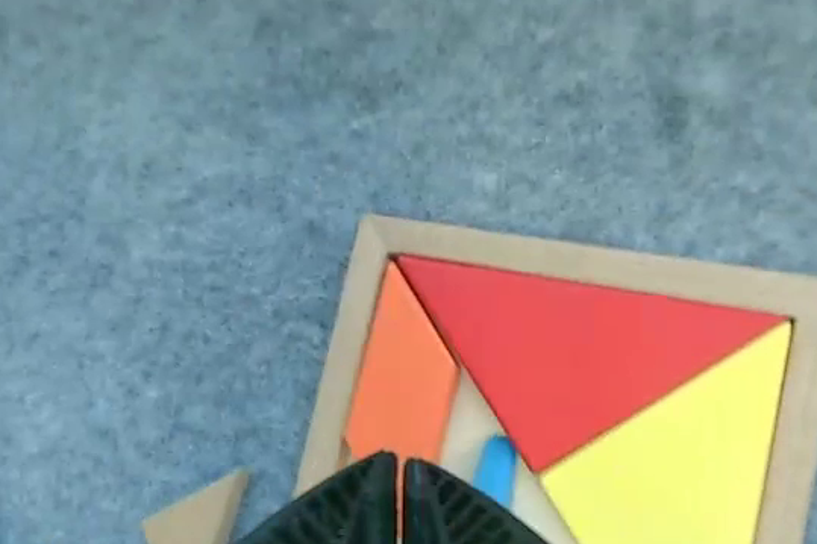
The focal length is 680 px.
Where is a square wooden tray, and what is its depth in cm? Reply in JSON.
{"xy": [591, 262], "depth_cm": 16.8}
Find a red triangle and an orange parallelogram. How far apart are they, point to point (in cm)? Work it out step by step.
Red triangle: pixel (567, 347), depth ≈ 16.6 cm
Orange parallelogram: pixel (403, 384), depth ≈ 17.6 cm
Gap across the image ≈ 4.1 cm
Depth gap = 17.6 - 16.6 = 1.0 cm
Distance = √(gap across the image² + depth gap²) = √(4.1² + 1.0²) = 4.2 cm
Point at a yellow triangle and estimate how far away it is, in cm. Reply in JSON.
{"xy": [667, 503], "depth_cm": 15.5}
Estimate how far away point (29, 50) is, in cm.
24.2
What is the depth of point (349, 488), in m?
0.112
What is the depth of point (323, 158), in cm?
20.3
